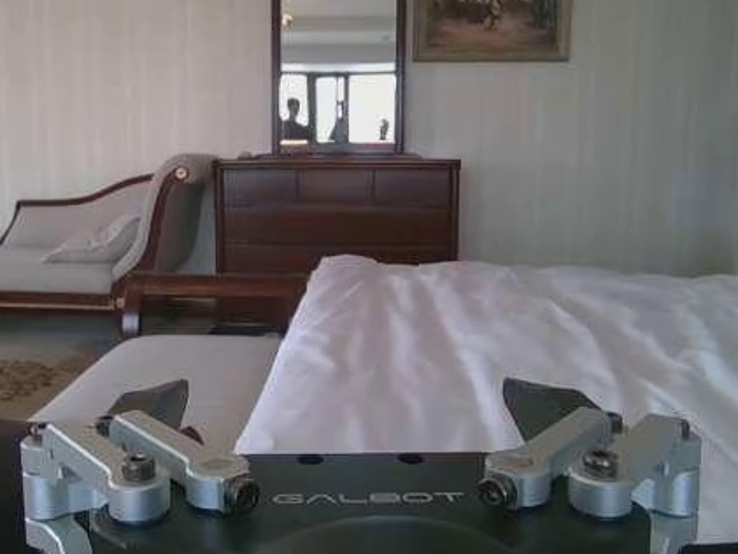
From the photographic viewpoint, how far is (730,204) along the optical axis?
3650 millimetres

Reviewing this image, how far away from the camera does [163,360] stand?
148.7 cm

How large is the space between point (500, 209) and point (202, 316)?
1.609 m

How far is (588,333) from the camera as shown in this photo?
1.090m

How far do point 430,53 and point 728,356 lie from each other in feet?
9.020

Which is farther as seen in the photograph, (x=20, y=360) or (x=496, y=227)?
(x=496, y=227)

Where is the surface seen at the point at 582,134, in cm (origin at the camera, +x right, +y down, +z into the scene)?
(107.6, -72.8, 356.1)

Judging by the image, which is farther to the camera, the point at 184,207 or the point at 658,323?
the point at 184,207

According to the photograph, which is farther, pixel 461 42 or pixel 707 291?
pixel 461 42

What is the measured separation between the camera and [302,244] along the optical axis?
3.147 meters

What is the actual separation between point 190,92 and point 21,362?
5.137 feet

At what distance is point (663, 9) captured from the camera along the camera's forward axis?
3464 millimetres

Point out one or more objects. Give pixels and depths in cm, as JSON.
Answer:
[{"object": "bed", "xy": [535, 349], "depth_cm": 99.8}]

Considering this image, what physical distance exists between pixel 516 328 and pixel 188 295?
943mm

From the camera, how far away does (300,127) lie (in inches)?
136.61

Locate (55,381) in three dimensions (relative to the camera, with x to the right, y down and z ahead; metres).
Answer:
(-1.178, 0.393, 2.524)

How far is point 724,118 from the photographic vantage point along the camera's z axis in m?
3.570

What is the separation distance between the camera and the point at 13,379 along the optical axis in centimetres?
253.0
